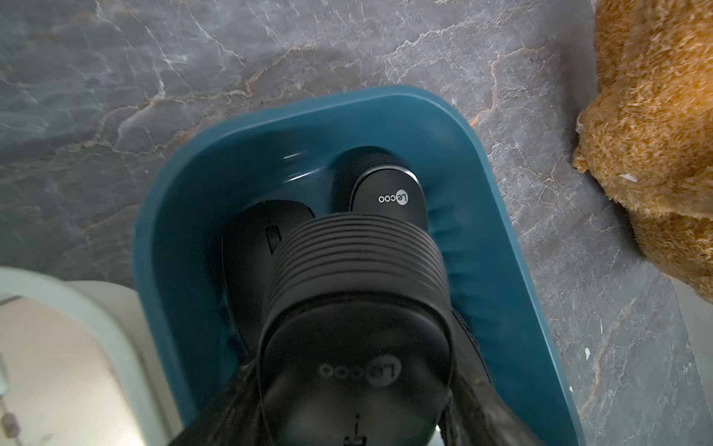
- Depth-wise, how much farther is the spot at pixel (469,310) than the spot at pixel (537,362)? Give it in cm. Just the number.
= 3.2
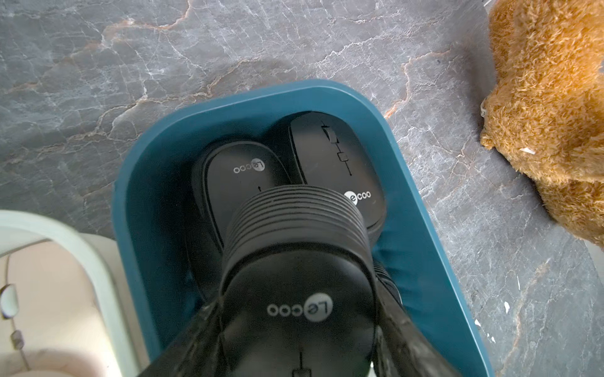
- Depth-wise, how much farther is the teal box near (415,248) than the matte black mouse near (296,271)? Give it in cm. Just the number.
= 7.8
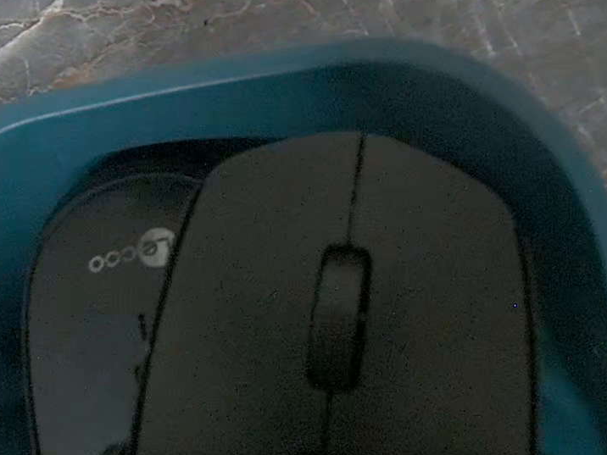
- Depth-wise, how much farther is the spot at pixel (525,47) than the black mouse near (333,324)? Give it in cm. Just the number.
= 9.6
